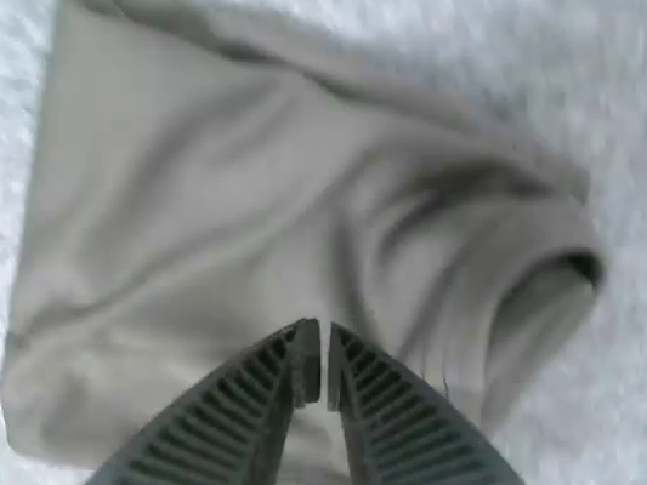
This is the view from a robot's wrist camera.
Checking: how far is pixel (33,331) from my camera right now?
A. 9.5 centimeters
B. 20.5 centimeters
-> B
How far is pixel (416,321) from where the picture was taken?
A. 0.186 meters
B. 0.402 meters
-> A
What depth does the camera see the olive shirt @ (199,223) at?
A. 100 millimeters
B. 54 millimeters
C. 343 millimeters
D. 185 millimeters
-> D
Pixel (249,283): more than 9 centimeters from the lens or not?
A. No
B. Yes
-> B
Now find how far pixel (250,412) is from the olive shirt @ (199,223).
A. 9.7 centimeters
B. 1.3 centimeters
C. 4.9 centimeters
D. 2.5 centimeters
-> A
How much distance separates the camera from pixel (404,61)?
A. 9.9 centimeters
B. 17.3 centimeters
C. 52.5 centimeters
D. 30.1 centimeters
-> B
